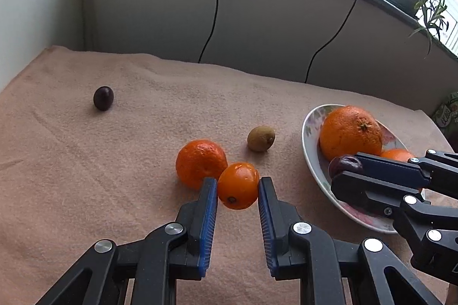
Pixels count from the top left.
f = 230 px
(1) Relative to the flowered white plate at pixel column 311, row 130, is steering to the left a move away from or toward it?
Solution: away from
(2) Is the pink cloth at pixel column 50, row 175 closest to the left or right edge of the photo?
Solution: left
